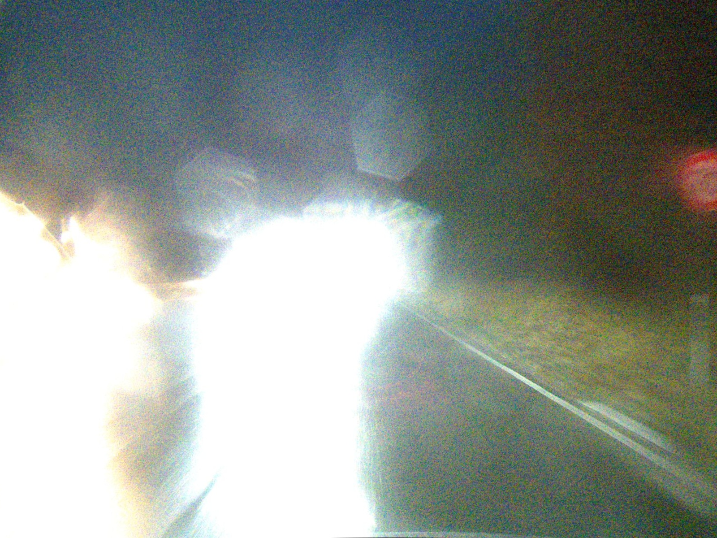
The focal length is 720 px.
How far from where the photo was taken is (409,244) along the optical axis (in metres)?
79.2

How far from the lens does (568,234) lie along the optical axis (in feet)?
88.6

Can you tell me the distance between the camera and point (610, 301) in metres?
15.4

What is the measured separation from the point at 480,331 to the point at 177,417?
1201 centimetres

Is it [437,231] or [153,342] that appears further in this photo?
[437,231]

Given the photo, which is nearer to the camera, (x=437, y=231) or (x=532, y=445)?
(x=532, y=445)

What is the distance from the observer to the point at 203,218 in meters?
62.5

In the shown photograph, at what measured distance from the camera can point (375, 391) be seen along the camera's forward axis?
9333mm

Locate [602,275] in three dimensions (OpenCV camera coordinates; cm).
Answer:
(619, 16, 1811)

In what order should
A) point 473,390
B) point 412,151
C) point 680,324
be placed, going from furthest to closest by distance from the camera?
1. point 412,151
2. point 680,324
3. point 473,390

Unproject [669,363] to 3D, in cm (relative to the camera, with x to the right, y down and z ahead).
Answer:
(441, 128, 1010)

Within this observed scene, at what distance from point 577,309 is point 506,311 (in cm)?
436

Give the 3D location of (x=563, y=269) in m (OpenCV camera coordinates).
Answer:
(6.46, 0.00, 22.48)

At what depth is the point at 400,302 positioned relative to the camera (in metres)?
35.4

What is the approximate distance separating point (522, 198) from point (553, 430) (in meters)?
26.1

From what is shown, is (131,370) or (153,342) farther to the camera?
(153,342)

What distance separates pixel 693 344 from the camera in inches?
413

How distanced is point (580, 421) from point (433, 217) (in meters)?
51.2

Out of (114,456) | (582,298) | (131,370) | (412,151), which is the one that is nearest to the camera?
(114,456)

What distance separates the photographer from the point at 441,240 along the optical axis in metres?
55.3

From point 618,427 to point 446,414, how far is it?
1.82 m

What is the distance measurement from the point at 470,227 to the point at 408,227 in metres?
32.4

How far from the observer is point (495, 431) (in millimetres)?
7026
